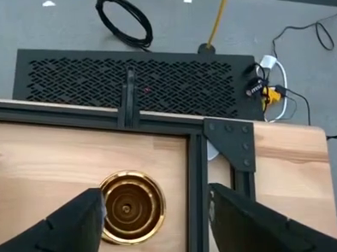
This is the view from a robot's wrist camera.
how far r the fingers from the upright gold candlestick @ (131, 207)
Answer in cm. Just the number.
21.0

